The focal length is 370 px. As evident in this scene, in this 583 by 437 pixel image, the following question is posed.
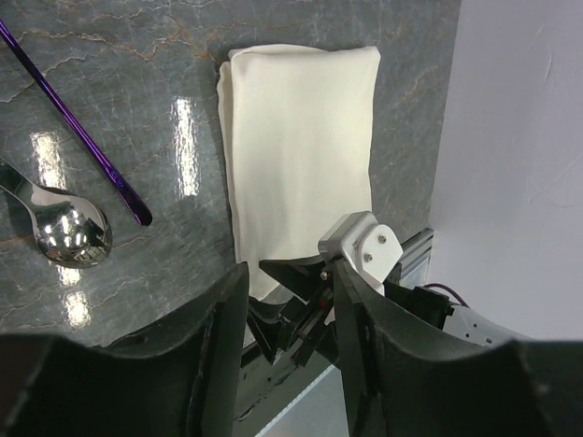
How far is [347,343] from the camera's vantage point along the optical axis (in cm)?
10.9

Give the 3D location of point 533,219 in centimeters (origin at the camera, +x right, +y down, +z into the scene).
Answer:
(49.5, 0.3, 74.1)

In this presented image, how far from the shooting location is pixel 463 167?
31.14 inches

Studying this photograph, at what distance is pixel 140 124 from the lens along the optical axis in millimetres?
259

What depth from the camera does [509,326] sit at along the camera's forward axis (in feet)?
2.667

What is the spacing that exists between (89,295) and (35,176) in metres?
0.089

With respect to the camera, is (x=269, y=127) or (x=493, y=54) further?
(x=493, y=54)

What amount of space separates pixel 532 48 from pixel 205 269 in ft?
2.368

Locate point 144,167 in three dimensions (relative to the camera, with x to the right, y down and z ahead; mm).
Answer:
(-108, -37, 269)

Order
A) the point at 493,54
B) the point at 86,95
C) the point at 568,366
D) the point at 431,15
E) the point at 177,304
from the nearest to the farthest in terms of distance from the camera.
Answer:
the point at 568,366 → the point at 86,95 → the point at 177,304 → the point at 431,15 → the point at 493,54

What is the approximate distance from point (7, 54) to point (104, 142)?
66mm

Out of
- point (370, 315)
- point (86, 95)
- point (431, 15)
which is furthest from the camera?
point (431, 15)

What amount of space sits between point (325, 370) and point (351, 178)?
30.4 cm

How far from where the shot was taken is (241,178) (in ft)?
1.131

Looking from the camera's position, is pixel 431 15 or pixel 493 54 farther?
pixel 493 54

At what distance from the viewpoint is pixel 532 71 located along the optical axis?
0.680 metres

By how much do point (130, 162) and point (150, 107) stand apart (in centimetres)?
4.2

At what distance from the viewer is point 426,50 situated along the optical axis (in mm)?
622

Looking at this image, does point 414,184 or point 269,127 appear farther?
point 414,184

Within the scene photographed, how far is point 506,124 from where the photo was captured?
0.725m

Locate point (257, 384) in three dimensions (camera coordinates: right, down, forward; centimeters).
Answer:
(-4.1, 20.0, 43.8)

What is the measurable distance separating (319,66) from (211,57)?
4.98 inches

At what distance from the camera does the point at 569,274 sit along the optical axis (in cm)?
72.6
